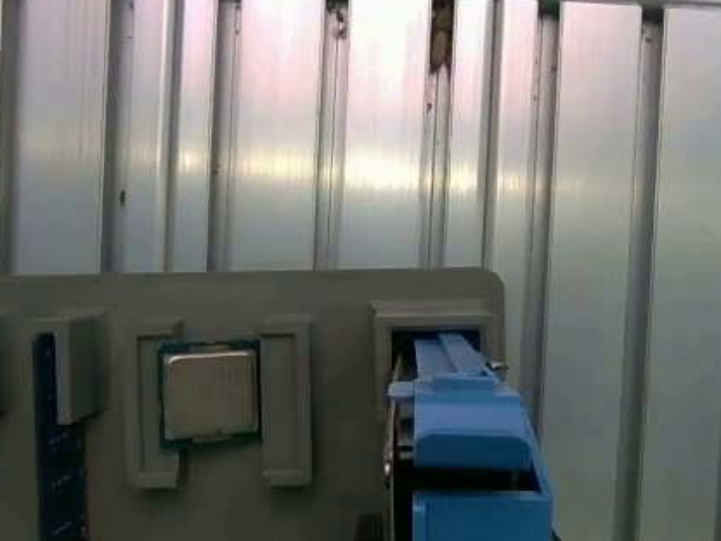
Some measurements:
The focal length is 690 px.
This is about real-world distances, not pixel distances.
<question>For the log: distance between the point at (x=647, y=401) and the point at (x=578, y=71)?</question>
<answer>Approx. 5.1in.</answer>
<question>camera to the point at (x=141, y=106) distance pls</question>
<answer>Approx. 10.4in.</answer>
<question>How far do you reckon the point at (x=446, y=455) is from the point at (x=593, y=271)?</question>
<answer>Approx. 6.6in.</answer>
<question>How far away from the viewer does the point at (x=26, y=162) sit?</question>
<answer>Approx. 10.5in.</answer>
<question>Camera distance of the point at (x=538, y=382)?</question>
<answer>Approx. 10.2in.</answer>
<question>Please report the distance between the lens and the point at (x=578, y=71).</question>
<answer>Approx. 10.1in.</answer>
